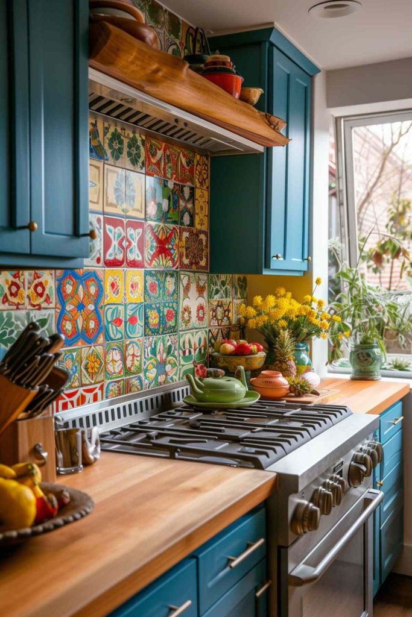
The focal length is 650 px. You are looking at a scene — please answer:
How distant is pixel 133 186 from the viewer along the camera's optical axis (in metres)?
2.40

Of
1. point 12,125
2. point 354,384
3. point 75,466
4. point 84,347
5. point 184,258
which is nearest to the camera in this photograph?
point 12,125

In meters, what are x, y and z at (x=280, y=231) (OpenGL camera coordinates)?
(0.34, 0.35, -2.95)

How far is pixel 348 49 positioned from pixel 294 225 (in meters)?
0.88

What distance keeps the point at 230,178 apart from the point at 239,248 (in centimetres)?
32

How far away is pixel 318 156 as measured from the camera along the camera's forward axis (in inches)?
132

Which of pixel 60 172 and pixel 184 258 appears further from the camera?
pixel 184 258

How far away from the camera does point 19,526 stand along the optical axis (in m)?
1.13

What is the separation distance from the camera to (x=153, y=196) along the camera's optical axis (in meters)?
2.53

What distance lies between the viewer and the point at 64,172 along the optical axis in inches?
61.1

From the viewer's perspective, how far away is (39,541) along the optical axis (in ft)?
3.96

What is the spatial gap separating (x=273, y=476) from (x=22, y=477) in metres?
0.67

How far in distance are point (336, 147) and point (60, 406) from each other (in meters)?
2.49

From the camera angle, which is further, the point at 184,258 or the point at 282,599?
the point at 184,258

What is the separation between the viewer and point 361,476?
2172 millimetres

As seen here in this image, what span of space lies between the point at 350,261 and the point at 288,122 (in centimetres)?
118

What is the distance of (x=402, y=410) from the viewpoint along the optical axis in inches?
126

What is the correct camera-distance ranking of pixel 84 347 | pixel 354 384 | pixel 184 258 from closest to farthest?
1. pixel 84 347
2. pixel 184 258
3. pixel 354 384

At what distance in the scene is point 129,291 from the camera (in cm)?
239

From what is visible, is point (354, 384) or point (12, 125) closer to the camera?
point (12, 125)

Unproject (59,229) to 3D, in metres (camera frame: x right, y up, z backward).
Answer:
(-0.35, 0.19, -1.53)

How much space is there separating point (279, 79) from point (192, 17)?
0.46m

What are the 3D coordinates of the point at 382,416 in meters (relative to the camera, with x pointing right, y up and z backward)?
(0.78, -0.48, -2.86)
